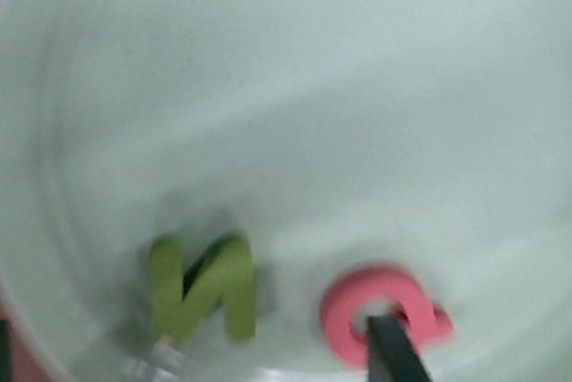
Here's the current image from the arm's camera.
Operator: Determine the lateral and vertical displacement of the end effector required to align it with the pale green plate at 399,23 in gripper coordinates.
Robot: Right by 0.056 metres; up by 0.077 metres.
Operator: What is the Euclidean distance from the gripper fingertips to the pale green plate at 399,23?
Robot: Approximately 0.097 metres.
